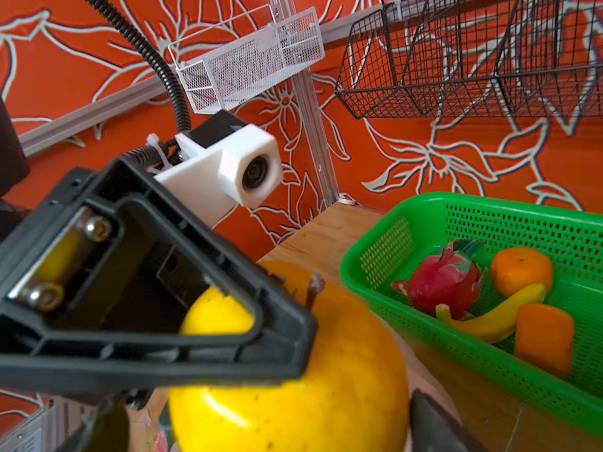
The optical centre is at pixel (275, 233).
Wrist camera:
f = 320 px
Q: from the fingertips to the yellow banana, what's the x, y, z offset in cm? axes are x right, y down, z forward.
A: 29.3, 7.0, 31.9
